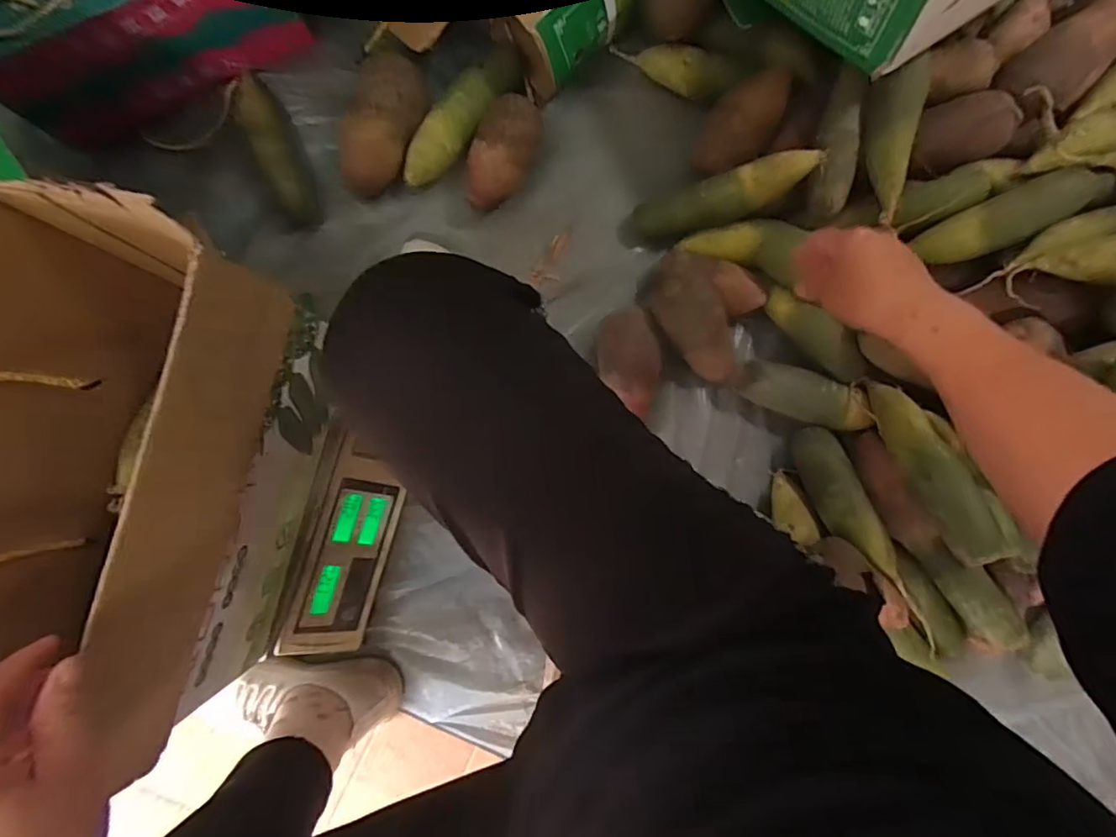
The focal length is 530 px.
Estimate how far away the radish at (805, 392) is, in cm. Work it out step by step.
Edges: (741, 376), (874, 420)
Physical size: about 17.1 cm
Size in the image = sqrt((874 - 741)^2 + (420 - 376)^2) = 140 px
Depth = focal length * physical size / size in the image = 530 * 17.1 / 140 = 64.7 cm
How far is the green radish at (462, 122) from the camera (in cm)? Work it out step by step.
Edges: (513, 48), (404, 183)
Physical size: about 21.7 cm
Size in the image = sqrt((513 - 404)^2 + (183 - 48)^2) = 174 px
Depth = focal length * physical size / size in the image = 530 * 21.7 / 174 = 66.1 cm
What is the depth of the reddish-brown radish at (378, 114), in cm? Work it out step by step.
Edges: (406, 52), (356, 195)
Physical size: about 18.5 cm
Size in the image = sqrt((406 - 356)^2 + (195 - 52)^2) = 151 px
Depth = focal length * physical size / size in the image = 530 * 18.5 / 151 = 64.9 cm
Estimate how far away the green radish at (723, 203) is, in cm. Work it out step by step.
Edges: (622, 234), (824, 158)
Physical size: about 26.3 cm
Size in the image = sqrt((824 - 622)^2 + (234 - 158)^2) = 216 px
Depth = focal length * physical size / size in the image = 530 * 26.3 / 216 = 64.5 cm
